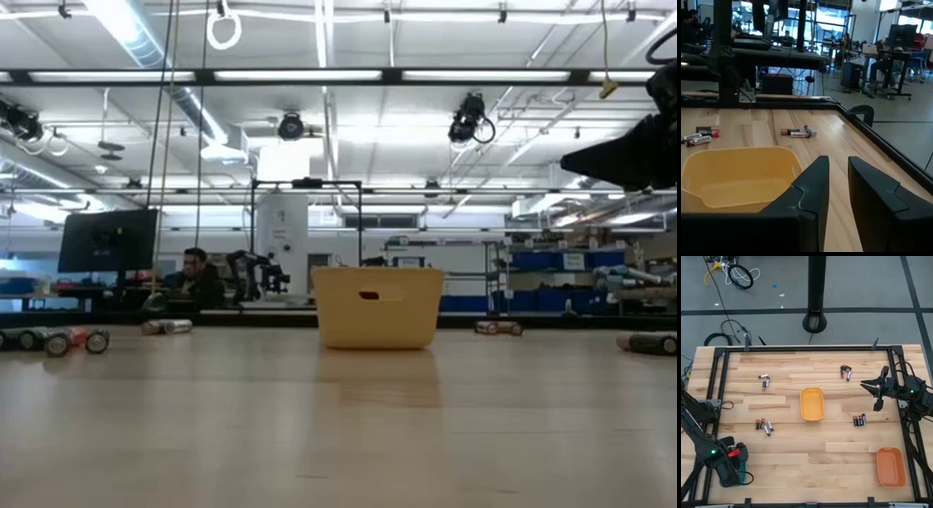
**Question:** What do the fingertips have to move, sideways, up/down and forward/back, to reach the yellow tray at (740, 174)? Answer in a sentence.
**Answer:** I'd say 13.3cm to the left, 14.6cm down and 22.6cm forward.

